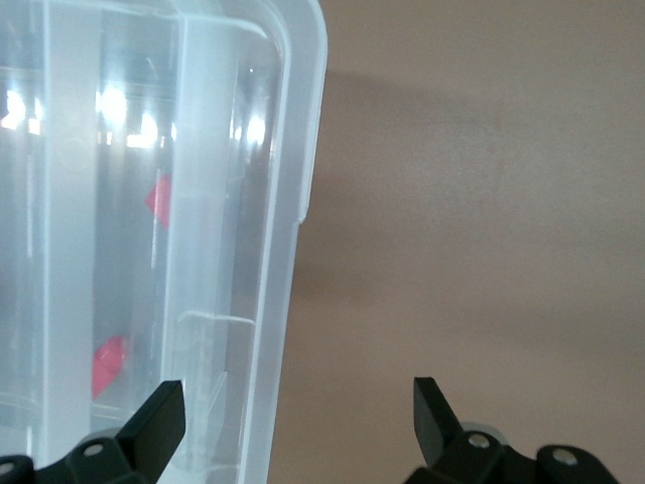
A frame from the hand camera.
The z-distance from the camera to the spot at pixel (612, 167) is 33 centimeters.
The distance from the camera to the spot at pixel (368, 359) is 37 centimeters.
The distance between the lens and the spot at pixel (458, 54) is 32 centimeters.
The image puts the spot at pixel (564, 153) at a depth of 33 centimeters.
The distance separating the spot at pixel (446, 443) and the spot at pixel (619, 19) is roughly 36 centimeters.
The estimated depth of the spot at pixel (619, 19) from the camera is 31 centimeters.
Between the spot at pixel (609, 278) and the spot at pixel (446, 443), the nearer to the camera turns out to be the spot at pixel (446, 443).
